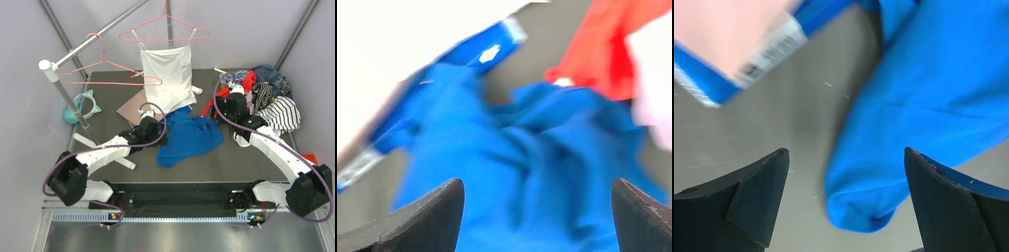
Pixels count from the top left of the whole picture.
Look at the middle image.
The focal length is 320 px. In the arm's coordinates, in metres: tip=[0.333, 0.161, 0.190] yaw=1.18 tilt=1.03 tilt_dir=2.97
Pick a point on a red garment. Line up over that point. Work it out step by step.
Red garment: pixel (627, 0)
Spot straight below the gripper: (591, 182)
Gap right in the picture ≈ 0.037 m
Gap up in the picture ≈ 0.149 m
Picture right, in the arm's axes = (cos(yaw), sin(yaw)) = (cos(1.18), sin(1.18)) = (0.381, 0.925)
Picture up, in the arm's axes = (-sin(yaw), cos(yaw)) = (-0.925, 0.381)
Move = gap right * picture right + gap up * picture up = 0.037 * (0.381, 0.925) + 0.149 * (-0.925, 0.381) = (-0.124, 0.091) m
New position = tip + move = (0.333, 0.161) + (-0.124, 0.091) = (0.209, 0.252) m
Distance to move = sqrt((-0.124)^2 + 0.091^2) = 0.154 m
Lined up before the move (within 0.02 m)? 0.154 >= 0.02, so no
